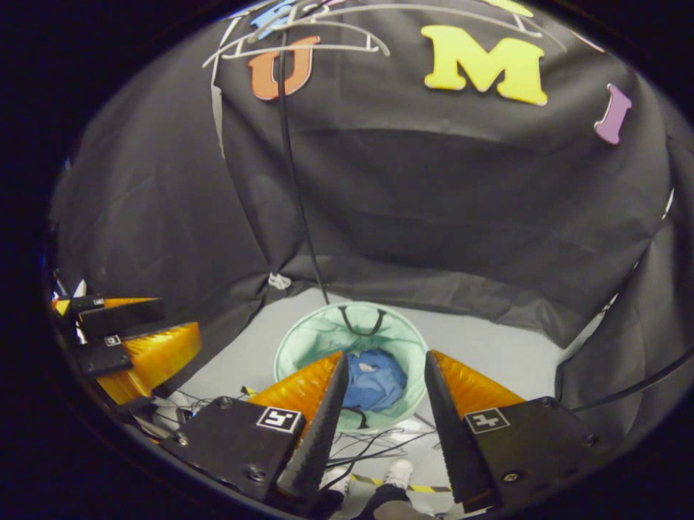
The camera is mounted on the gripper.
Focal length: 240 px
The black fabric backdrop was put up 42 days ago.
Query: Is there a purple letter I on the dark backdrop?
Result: Yes, there is.
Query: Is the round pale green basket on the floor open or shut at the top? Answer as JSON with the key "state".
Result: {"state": "open"}
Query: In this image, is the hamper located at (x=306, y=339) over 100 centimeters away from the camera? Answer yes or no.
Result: no
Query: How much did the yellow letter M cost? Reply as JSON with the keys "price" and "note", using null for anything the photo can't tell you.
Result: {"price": null, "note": "The photo can't show what the letter cost."}
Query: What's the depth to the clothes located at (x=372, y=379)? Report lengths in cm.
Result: About 56.4 centimeters.
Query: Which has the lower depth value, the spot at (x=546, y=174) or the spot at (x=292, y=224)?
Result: Closer: the spot at (x=546, y=174)
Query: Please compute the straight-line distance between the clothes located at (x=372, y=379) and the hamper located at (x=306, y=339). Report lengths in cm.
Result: Somewhere around 23.0 centimeters.
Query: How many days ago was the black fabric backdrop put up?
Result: 42 days ago
